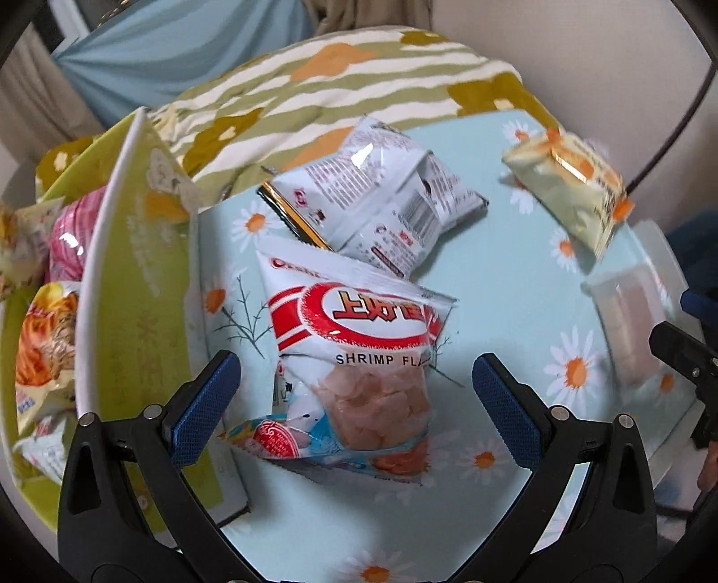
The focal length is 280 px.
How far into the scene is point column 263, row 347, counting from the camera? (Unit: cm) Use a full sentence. The distance from the camera to point column 263, row 347 comes out to 18 cm.
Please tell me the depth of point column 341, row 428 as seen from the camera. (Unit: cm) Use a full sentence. The estimated depth of point column 341, row 428 from the camera is 9 cm.
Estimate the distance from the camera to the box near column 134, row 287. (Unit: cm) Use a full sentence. The estimated depth of the box near column 134, row 287 from the camera is 11 cm.
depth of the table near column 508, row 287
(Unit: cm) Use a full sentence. The table near column 508, row 287 lies at roughly 18 cm from the camera.
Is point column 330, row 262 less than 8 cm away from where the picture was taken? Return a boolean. false
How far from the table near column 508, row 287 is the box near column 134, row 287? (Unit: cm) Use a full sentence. distance from the box near column 134, row 287 to the table near column 508, row 287 is roughly 23 cm
